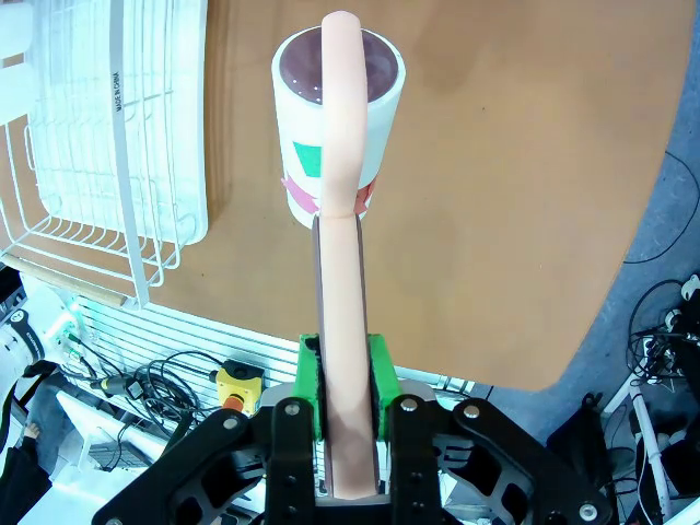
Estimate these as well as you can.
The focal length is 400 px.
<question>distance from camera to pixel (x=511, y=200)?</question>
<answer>366 mm.</answer>
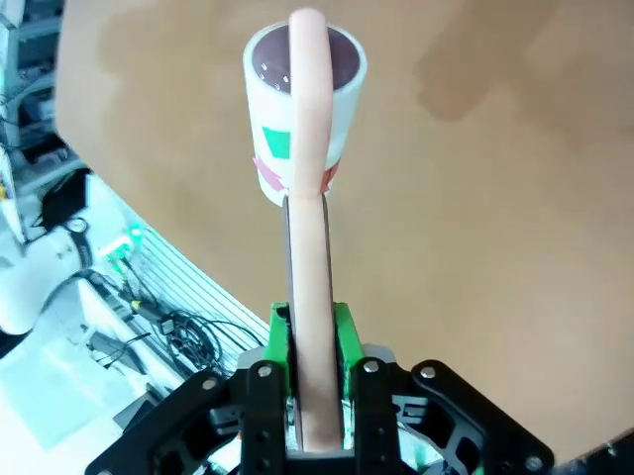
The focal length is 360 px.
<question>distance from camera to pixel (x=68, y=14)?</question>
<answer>459 mm.</answer>
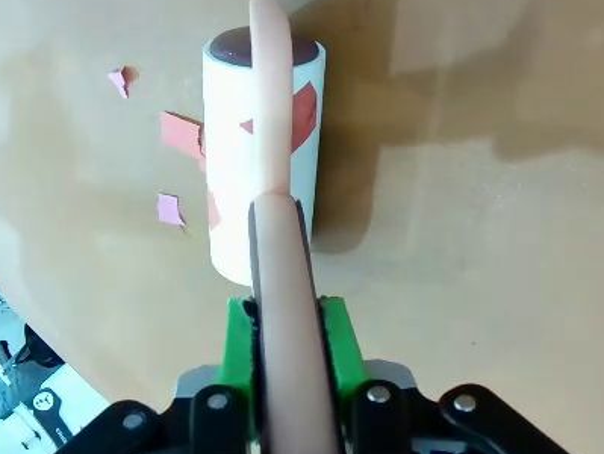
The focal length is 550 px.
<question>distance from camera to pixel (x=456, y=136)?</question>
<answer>195 mm.</answer>
